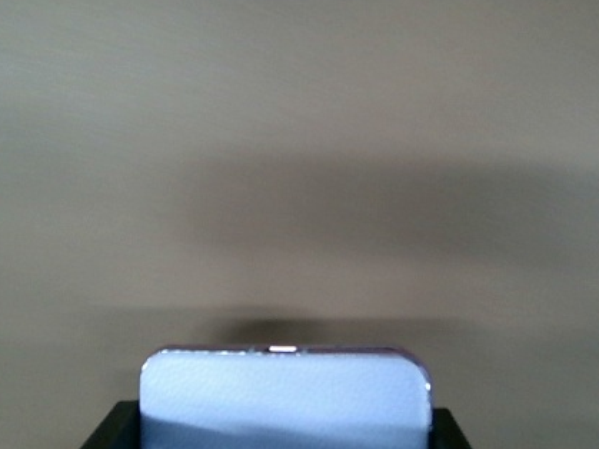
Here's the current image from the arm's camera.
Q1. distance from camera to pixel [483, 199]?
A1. 178 millimeters.

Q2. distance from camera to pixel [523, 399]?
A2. 188 millimeters.

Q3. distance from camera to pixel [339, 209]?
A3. 179 millimeters.

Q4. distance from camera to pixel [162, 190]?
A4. 179 millimeters.

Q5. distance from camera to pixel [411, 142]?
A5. 176 millimeters.

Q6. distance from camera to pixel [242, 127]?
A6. 176 millimeters.

